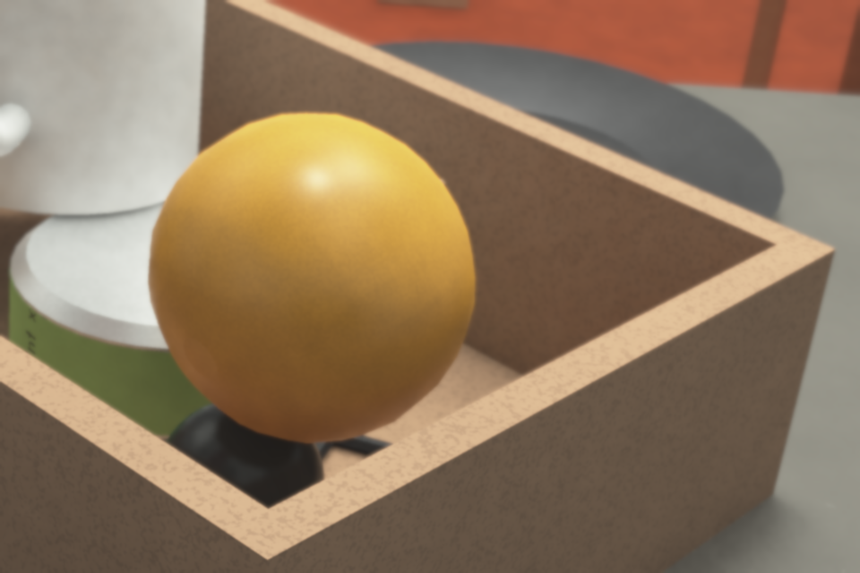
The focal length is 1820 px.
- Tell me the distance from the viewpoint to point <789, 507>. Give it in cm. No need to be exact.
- Around 49 centimetres.
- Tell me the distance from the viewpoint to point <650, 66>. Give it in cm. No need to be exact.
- Around 253 centimetres.
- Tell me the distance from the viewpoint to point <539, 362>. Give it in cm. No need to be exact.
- Around 52 centimetres.
